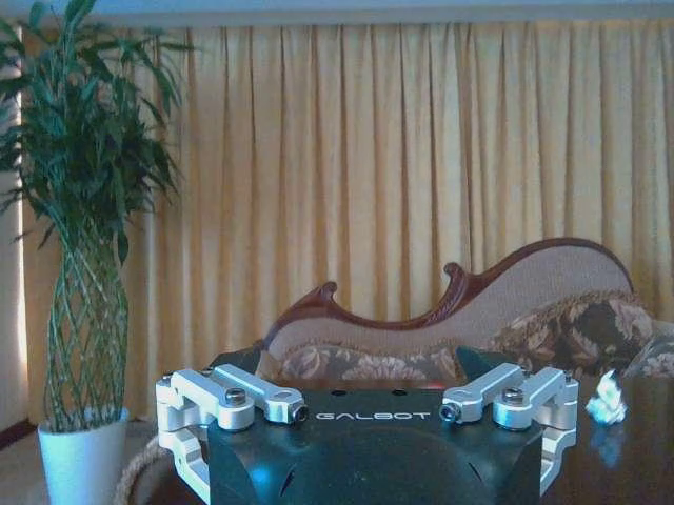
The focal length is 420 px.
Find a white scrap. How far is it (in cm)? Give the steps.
Position in the image: (607, 400)
Edges: (586, 404), (621, 394)
Span in pixels = sqrt((621 - 586)^2 + (404 - 394)^2) = 36 px
Physical span ≈ 4.2 cm
Distance from the camera = focal length * physical span / span in pixels = 420 * 4.2 / 36 = 49.0 cm
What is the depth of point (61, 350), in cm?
170.3
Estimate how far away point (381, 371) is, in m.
1.584
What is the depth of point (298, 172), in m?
2.376
